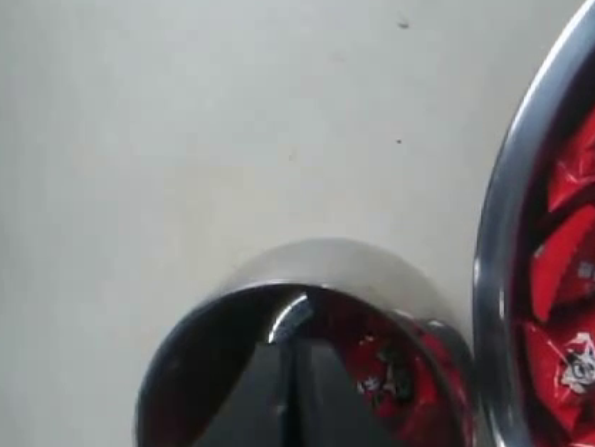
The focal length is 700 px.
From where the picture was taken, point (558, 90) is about 16.6 cm away.
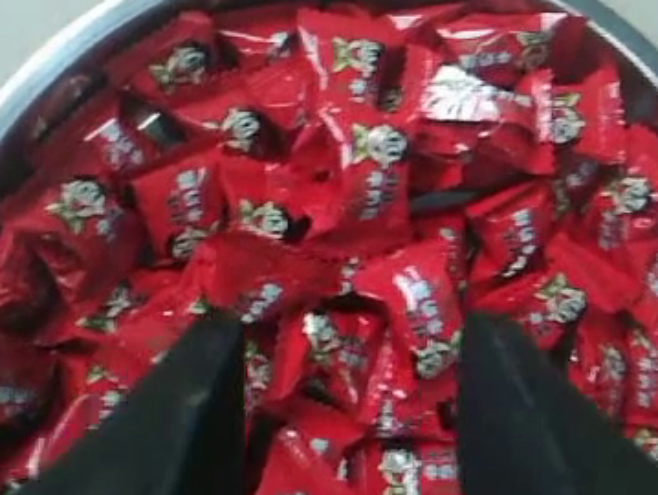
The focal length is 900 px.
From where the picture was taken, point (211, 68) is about 24.5 cm away.
